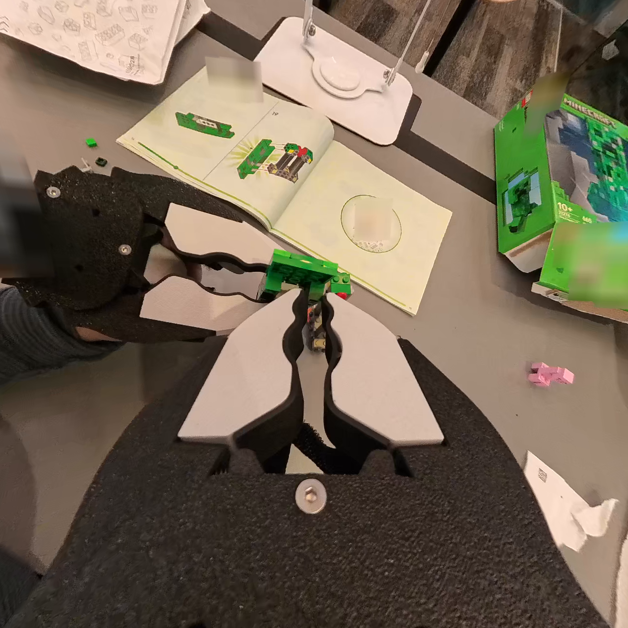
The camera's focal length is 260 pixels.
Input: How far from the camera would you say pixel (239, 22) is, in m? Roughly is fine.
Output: Roughly 0.39 meters.
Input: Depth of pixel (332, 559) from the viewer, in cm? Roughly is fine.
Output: Roughly 4 centimeters from the viewpoint.
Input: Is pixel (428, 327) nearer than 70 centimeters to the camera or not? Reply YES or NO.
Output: YES
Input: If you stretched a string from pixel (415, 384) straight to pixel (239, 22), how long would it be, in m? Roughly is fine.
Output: Looks like 0.56 meters.
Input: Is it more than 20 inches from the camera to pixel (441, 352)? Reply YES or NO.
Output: NO
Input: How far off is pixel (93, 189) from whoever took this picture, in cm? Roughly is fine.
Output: I'd estimate 14 centimeters.
